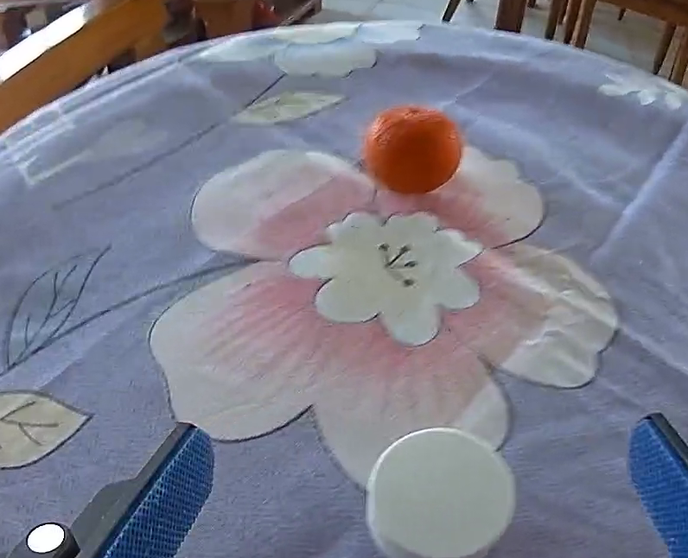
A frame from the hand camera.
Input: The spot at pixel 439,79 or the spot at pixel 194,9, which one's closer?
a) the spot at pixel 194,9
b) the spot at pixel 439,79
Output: b
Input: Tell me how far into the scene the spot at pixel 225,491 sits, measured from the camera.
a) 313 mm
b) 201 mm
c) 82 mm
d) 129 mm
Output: d
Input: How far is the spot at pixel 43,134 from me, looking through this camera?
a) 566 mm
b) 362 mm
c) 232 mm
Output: c
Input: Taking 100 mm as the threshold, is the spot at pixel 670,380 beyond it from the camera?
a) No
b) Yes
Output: b
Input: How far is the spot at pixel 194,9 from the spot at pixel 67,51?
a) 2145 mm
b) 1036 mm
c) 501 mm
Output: b
